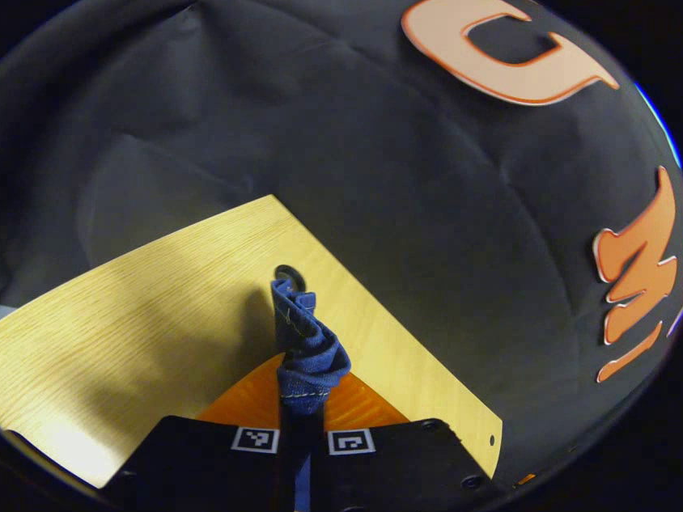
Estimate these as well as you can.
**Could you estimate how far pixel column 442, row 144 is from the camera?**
32cm

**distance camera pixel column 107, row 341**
13cm

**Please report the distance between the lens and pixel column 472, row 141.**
30cm

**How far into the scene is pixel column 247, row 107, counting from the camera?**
34cm

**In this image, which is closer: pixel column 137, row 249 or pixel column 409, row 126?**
Pixel column 137, row 249

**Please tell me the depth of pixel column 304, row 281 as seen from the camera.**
37cm

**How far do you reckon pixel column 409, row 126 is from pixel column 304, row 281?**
30cm

